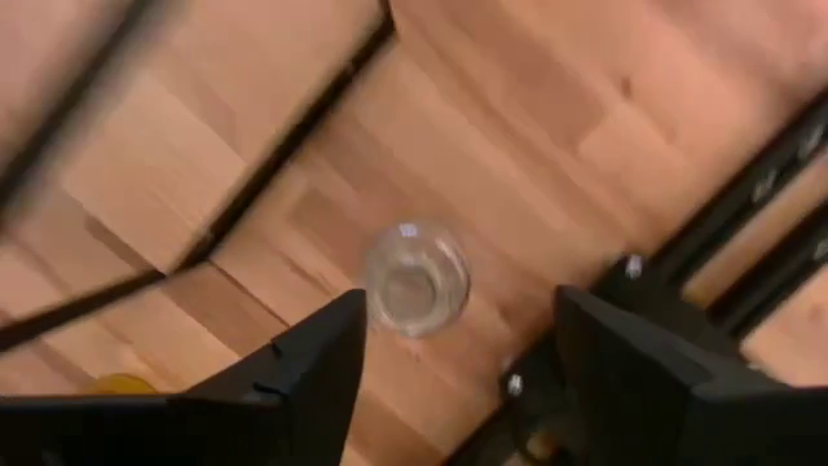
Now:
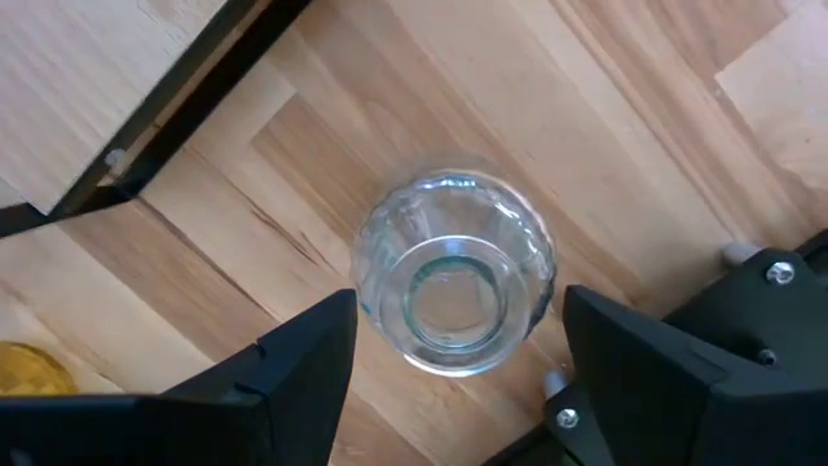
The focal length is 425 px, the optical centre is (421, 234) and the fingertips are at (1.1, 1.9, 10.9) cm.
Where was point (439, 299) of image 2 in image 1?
[404, 294]
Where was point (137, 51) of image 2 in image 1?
[219, 170]
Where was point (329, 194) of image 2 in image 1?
[338, 247]
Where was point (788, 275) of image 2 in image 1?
[638, 269]
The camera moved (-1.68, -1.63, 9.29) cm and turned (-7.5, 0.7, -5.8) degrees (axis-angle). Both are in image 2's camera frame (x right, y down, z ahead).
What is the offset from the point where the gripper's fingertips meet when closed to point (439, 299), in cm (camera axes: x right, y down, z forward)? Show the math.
Same point in image 1: (404, 294)
Lens distortion: small
Without the rotation = (404, 294) rotated by (7.5, -0.7, 5.8) degrees = (396, 236)
Parallax in y = 236 − 299 = -63 px
Pixels from centre = 236 − 234 = 2 px
Depth = (focal length × move down − pixels from centre × move ahead) / parallax = (425 × (-1.63) − 2 × 9.29) / (-63) = (-692.75 − 18.58) / (-63) = -711.33 / (-63) = 11.3 cm
Right of the camera = (x − centre x) × depth / focal length = (439 − 421) × 11.3 / 425 = 0.5 cm
Down from the camera = (y − centre y) × depth / focal length = (299 − 234) × 11.3 / 425 = 1.7 cm
From the fingertips = (right, down, depth) − fingertips = (0.5, 1.7, 11.3) − (1.1, 1.9, 10.9) = (-0.6, -0.2, 0.4) cm
Would closing now pinch that exact spot? yes
